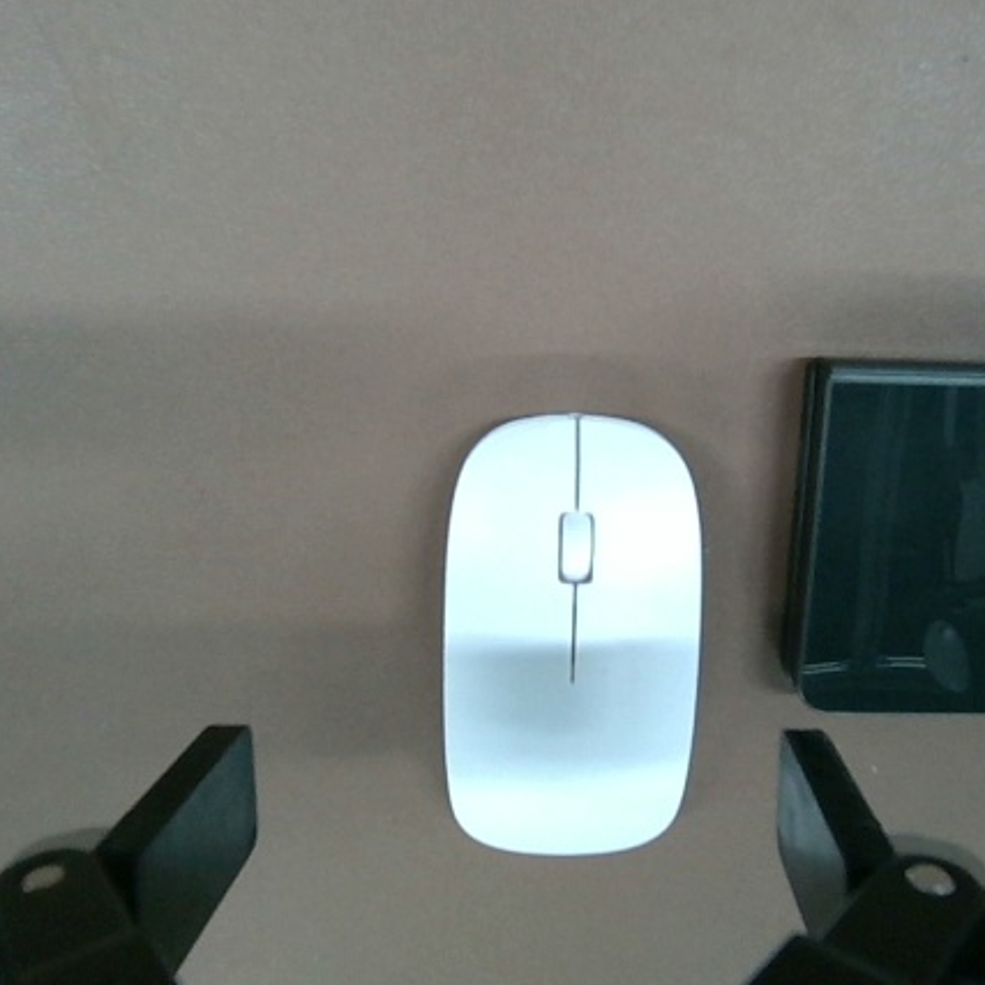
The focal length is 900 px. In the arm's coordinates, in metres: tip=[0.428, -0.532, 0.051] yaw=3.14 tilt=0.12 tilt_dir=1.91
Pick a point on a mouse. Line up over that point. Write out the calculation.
Mouse: pixel (573, 633)
Where the gripper would land: (519, 691)
Gap right in the image: about 0.012 m
Gap up in the image: about 0.014 m
Image right, in the arm's axes = (cos(yaw), sin(yaw)) = (cos(3.14), sin(3.14)) = (-1.000, 0.002)
Image up, in the arm's axes = (-sin(yaw), cos(yaw)) = (-0.002, -1.000)
Move = gap right * image right + gap up * image up = 0.012 * (-1.000, 0.002) + 0.014 * (-0.002, -1.000) = (-0.012, -0.014) m
Goal = tip + move = (0.428, -0.532) + (-0.012, -0.014) = (0.416, -0.546) m
Length of the move = sqrt((-0.012)^2 + (-0.014)^2) = 0.018 m
Already lined up (within 0.02 m)? 0.018 < 0.02, so yes
